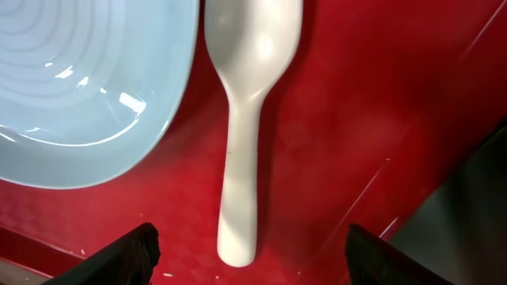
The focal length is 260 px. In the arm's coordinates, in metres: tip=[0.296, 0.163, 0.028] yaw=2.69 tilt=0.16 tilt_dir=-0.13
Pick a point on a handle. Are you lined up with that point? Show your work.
Handle: pixel (239, 190)
Where the gripper would land: (262, 177)
Offset right in the image ≈ -0.009 m
Offset up in the image ≈ -0.001 m
Image right, in the arm's axes = (cos(yaw), sin(yaw)) = (cos(2.69), sin(2.69)) = (-0.900, 0.436)
Image up, in the arm's axes = (-sin(yaw), cos(yaw)) = (-0.436, -0.900)
Move = offset right · image right + offset up · image up = -0.009 · (-0.900, 0.436) + (-0.001) · (-0.436, -0.900) = (0.009, -0.003) m
Target = tip + move = (0.296, 0.163) + (0.009, -0.003) = (0.305, 0.160) m
Length of the move = √(0.009² + (-0.003)²) = 0.009 m
Lined up (within 0.02 m)? 0.009 < 0.02, so yes
